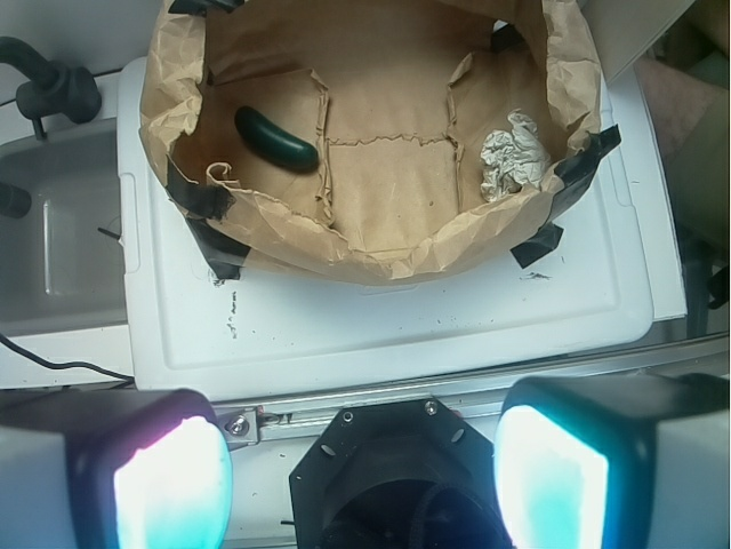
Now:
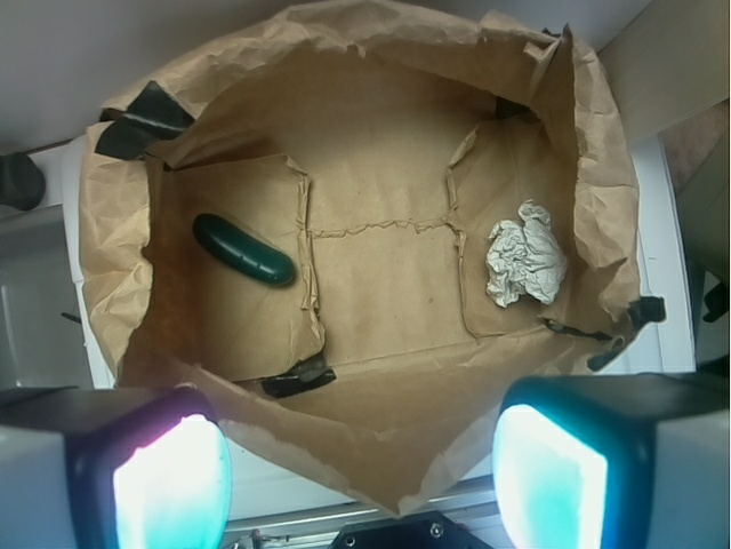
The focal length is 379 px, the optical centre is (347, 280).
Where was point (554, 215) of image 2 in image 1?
[540, 126]
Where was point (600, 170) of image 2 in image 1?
[565, 45]
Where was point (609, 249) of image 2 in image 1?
[576, 108]
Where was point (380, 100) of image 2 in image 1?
[392, 34]
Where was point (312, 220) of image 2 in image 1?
[329, 130]
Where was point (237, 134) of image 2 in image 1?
[270, 56]
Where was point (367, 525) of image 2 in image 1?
[365, 403]
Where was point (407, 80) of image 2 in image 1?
[415, 17]
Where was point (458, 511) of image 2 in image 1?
[452, 398]
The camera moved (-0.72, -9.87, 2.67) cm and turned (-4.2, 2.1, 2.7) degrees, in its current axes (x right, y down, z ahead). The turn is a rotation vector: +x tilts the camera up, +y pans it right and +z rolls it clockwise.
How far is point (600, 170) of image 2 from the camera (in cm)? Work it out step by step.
Match in image 1: (565, 45)
Lens distortion: too large to triangulate
Estimated depth ≈ 16.3 cm
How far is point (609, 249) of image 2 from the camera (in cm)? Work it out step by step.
Match in image 1: (576, 108)
Lens distortion: too large to triangulate
Estimated depth ≈ 16.5 cm
